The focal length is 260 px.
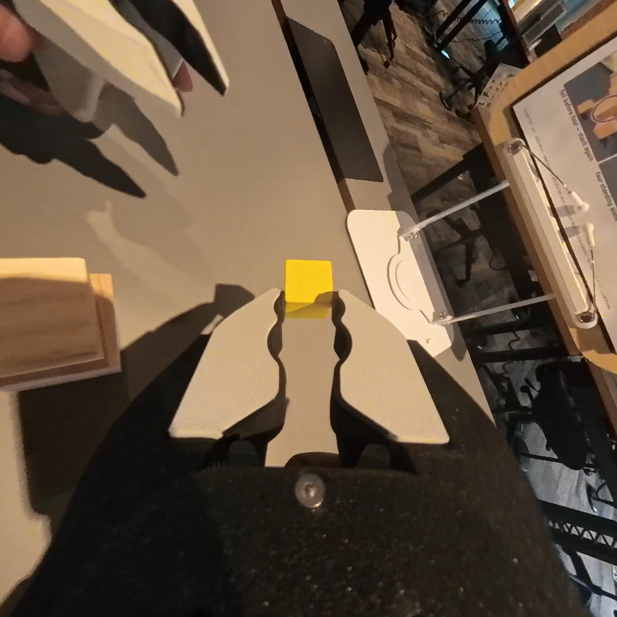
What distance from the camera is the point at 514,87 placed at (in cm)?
28.1

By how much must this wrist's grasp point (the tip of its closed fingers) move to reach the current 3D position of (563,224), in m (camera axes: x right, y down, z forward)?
(0.270, -0.078, 0.130)

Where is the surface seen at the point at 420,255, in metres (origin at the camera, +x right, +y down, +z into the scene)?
(0.181, -0.085, 0.417)

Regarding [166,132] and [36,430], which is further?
[166,132]

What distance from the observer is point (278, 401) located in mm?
73

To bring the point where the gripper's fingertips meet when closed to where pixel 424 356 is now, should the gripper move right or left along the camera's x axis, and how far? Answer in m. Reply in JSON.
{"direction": "right", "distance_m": 0.039}

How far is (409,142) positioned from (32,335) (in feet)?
9.57

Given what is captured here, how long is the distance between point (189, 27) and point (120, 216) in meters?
0.13

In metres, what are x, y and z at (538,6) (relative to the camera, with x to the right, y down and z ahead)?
(2.211, -2.904, 2.493)

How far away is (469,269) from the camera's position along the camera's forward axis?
6.958 ft

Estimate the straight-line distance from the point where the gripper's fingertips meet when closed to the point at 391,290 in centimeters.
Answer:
23.9

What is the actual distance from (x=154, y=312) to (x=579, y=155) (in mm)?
419

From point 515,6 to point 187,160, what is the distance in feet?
15.42

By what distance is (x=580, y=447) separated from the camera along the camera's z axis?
1527 millimetres

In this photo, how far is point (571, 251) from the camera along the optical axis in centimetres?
27.3

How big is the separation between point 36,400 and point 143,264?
0.338 ft

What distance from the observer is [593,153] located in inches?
9.89

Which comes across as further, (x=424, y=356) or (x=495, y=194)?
(x=495, y=194)

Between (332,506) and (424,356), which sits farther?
(424,356)

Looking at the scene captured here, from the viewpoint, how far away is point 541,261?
0.930ft

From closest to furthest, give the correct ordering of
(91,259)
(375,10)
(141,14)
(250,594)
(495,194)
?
(250,594) → (141,14) → (91,259) → (495,194) → (375,10)

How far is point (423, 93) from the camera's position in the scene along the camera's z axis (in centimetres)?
285.6

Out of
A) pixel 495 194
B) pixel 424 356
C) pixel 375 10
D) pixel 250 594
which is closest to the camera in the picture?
pixel 250 594

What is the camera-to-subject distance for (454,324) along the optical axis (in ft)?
1.42

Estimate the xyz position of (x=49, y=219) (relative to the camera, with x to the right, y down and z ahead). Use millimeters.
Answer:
(-171, -59, 171)

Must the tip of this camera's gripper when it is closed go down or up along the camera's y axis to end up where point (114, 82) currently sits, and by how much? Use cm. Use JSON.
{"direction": "up", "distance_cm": 8.4}

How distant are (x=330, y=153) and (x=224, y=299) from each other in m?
0.28
